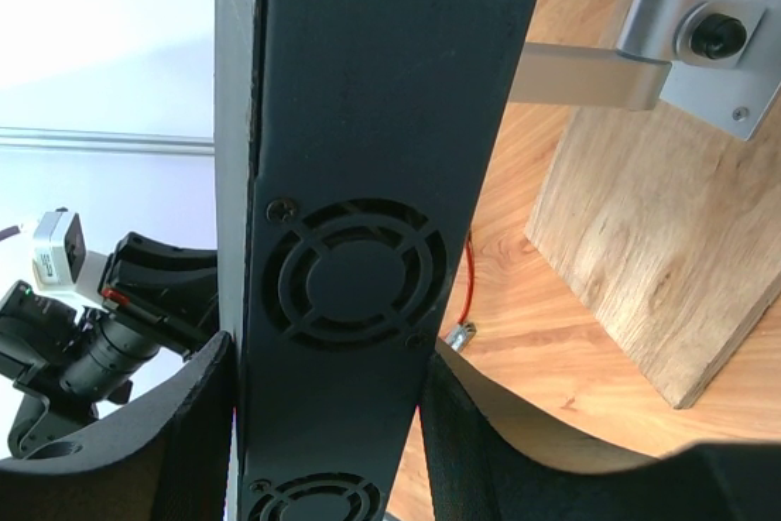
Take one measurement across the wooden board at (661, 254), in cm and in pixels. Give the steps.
True size ~ 20.2 cm
Endpoints: (661, 103), (661, 393)
Apparent size = 393 - 103 = 290 px
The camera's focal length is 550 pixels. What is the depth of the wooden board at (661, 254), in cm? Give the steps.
Depth = focal length * true size / apparent size = 550 * 20.2 / 290 = 38.3 cm
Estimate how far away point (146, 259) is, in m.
0.43
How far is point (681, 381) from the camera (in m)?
0.36
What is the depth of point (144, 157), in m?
1.11
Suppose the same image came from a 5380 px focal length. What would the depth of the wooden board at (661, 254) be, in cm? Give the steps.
Depth = focal length * true size / apparent size = 5380 * 20.2 / 290 = 374.7 cm
